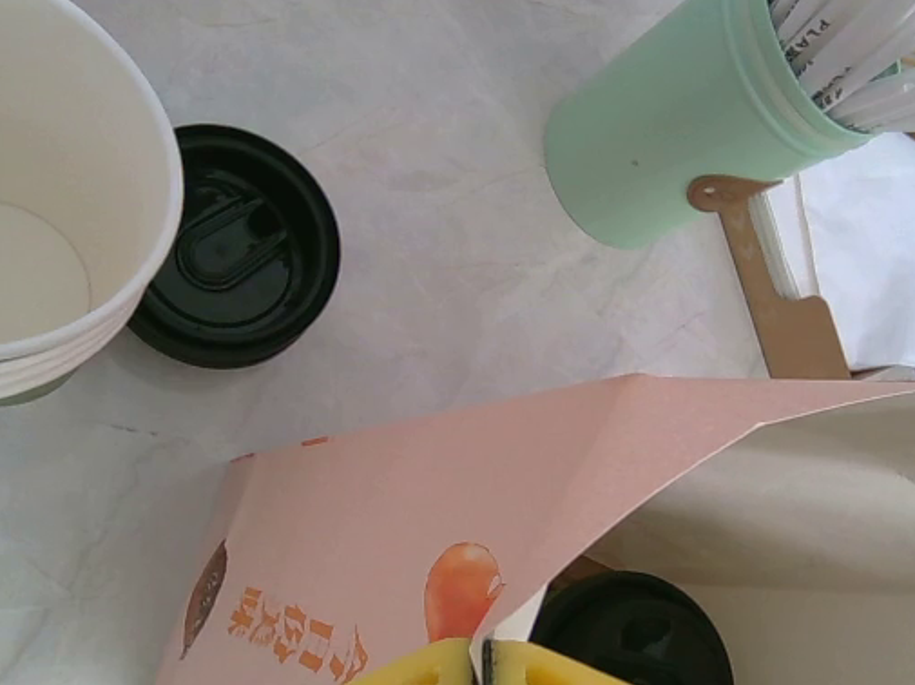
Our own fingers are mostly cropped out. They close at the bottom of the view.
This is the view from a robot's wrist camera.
How far in front of the tool tip does the sachets at (x=897, y=48) sit along the approach axis, ignoring sideways offset? -> around 0.231 m
How far must the arm move sideways so the gripper is aligned with the bag at (x=453, y=490)? -> left: 0.006 m
Determine the left-right offset of the sachets at (x=897, y=48) from the fingertips. -> right: 0.158 m
how far forward must the claw go to be level with the bag at (x=453, y=490) -> around 0.051 m
How far should the fingers shift up or down, in the wrist frame, to be in line with the sachets at (x=897, y=48)? -> up: 0.079 m
